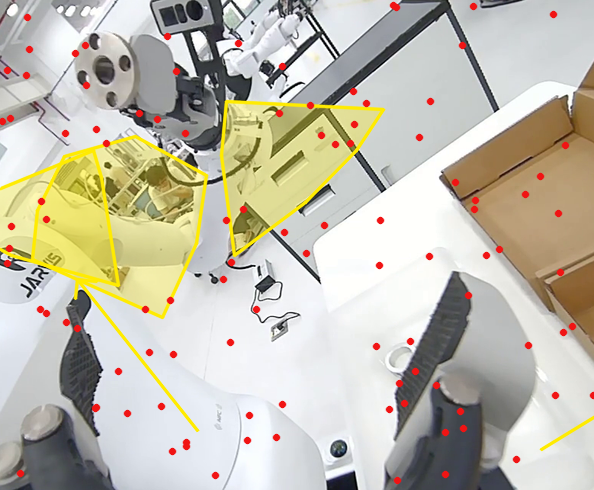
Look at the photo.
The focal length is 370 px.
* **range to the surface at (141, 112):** 35 cm
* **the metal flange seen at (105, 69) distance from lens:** 29 cm
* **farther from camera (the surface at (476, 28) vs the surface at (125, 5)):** The surface at (125, 5)
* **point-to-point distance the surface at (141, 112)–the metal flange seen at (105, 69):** 6 cm
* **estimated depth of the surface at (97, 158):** 574 cm
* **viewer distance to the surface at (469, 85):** 105 cm
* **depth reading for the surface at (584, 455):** 32 cm
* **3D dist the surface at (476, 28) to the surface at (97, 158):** 533 cm
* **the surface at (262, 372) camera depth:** 198 cm
